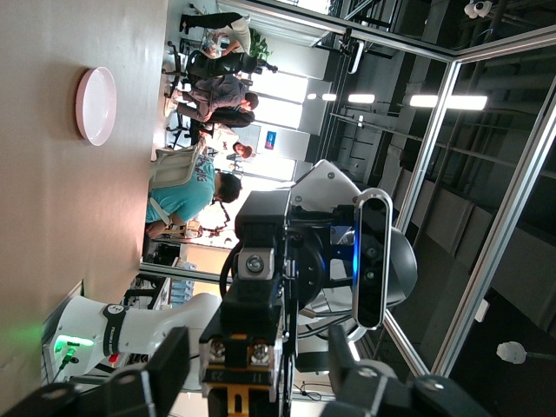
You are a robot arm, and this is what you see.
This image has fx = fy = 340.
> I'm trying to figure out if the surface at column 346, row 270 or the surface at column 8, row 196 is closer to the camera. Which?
the surface at column 346, row 270
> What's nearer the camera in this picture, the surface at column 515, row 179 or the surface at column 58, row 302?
the surface at column 58, row 302
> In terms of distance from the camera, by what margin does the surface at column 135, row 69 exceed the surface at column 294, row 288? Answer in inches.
31.7 inches
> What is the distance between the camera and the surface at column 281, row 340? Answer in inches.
7.0 inches
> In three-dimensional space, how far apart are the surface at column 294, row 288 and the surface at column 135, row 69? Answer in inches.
41.2 inches
